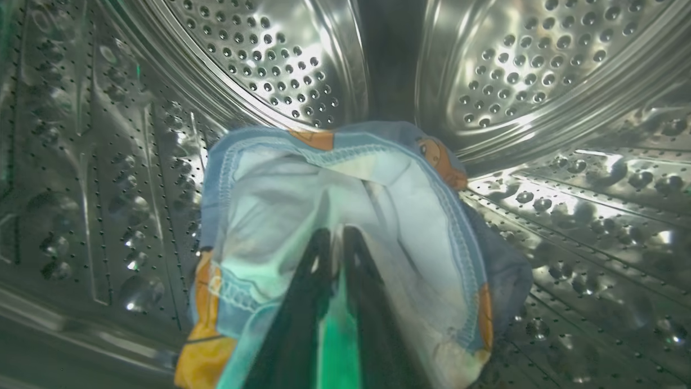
Q1. Would you say the clothes at (x=278, y=180) sits under 0.07 meters away from the camera? (Y/N)
A1. N

Q2. I'd like the distance from the camera to the spot at (x=101, y=267). (in metres) No need to be exact. Answer in a sentence.
A2. In this image, the depth of the spot at (x=101, y=267) is roughly 0.18 meters.

Q3. How far away from the viewer does the spot at (x=149, y=299) sit, in metres? No need to be exact. Answer in a sentence.
A3. The spot at (x=149, y=299) has a depth from the camera of 0.19 meters.

Q4. Estimate how far from the lens the spot at (x=113, y=296) is. (in metres) No need to be exact. Answer in a sentence.
A4. Seen from the camera, the spot at (x=113, y=296) lies at a depth of 0.17 meters.

Q5. camera to the spot at (x=541, y=79) distance pls
(in metres) No need to be exact. Answer in a sentence.
A5. As far as I can tell, the spot at (x=541, y=79) is 0.23 meters from the camera.

Q6. What is the distance between the camera and the spot at (x=487, y=123), in metres? No need to be exact. Answer in a sentence.
A6. In this image, the depth of the spot at (x=487, y=123) is roughly 0.26 meters.

Q7. Work out how far the spot at (x=475, y=129) is from the camera's viewpoint. (in metres) No need to be exact. Tell me briefly.
A7. The spot at (x=475, y=129) is at a depth of 0.27 meters.

